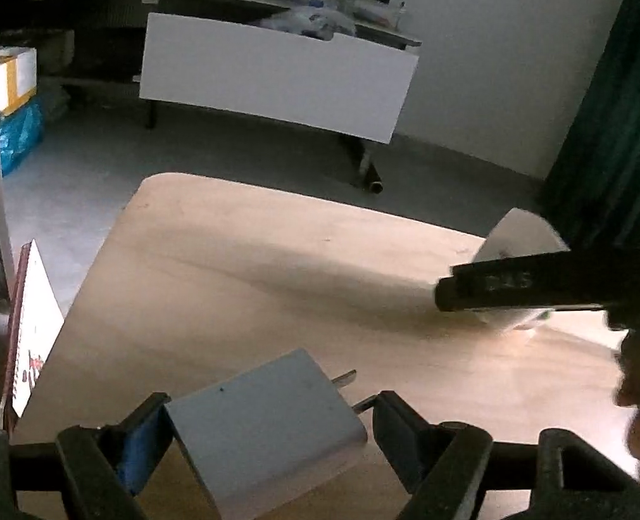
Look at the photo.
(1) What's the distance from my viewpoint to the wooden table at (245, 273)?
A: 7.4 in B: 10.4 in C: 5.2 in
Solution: B: 10.4 in
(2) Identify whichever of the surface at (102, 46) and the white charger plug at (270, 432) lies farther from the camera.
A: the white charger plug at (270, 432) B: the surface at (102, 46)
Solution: B: the surface at (102, 46)
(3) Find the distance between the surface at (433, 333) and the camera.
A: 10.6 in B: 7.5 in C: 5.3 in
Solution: A: 10.6 in
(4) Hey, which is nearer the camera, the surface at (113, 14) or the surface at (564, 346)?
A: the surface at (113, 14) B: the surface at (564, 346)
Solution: B: the surface at (564, 346)
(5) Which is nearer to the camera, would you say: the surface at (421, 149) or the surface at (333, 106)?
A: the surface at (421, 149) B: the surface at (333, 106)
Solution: B: the surface at (333, 106)
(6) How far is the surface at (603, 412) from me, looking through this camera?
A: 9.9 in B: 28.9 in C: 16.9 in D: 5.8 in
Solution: A: 9.9 in
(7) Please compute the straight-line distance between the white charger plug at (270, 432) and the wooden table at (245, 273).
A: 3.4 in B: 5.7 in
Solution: B: 5.7 in
